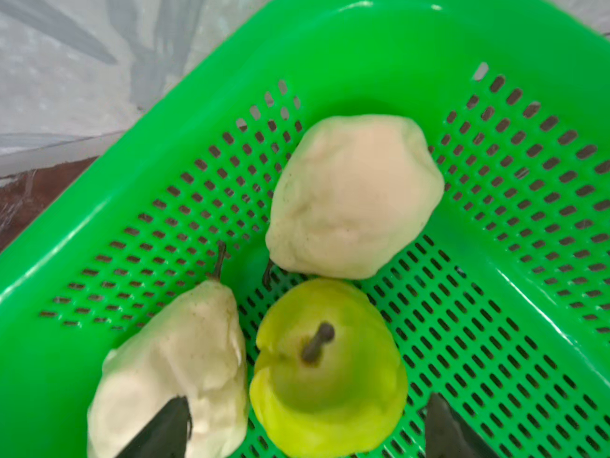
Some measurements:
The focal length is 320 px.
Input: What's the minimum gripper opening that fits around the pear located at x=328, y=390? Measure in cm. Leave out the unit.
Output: 6.6
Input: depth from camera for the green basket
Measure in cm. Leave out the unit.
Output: 15.4
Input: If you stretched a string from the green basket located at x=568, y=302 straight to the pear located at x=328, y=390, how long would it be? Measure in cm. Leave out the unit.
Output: 12.5
